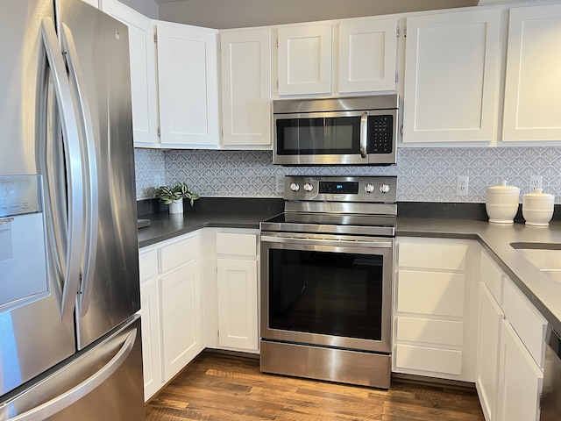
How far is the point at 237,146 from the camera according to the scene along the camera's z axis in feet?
9.04

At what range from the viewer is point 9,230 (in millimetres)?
1050

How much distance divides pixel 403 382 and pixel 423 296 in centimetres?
56

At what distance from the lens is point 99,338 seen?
4.74 feet

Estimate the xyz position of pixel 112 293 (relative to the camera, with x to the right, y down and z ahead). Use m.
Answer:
(-0.58, 0.29, 1.47)

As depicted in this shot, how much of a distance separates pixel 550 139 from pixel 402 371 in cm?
150

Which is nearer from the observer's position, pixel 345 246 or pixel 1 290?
pixel 1 290

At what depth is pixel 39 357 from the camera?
3.84 feet

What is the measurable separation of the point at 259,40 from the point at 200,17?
772mm

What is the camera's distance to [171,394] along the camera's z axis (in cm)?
233

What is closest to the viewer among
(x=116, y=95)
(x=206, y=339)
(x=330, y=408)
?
(x=116, y=95)

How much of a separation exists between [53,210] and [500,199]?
2290mm

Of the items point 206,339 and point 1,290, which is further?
point 206,339

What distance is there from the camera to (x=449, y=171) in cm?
271

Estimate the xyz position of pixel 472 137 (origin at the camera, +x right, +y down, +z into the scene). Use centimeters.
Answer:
(108, -41, 236)

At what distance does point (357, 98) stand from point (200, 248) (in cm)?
128

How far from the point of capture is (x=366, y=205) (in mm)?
2730

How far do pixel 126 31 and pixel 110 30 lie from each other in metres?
0.12

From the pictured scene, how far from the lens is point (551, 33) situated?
2195 millimetres

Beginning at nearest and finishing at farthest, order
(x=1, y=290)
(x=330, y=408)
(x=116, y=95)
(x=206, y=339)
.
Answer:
(x=1, y=290)
(x=116, y=95)
(x=330, y=408)
(x=206, y=339)

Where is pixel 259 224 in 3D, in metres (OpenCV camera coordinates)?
(-0.12, 0.08, 2.50)

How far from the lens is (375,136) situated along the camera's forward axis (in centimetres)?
241
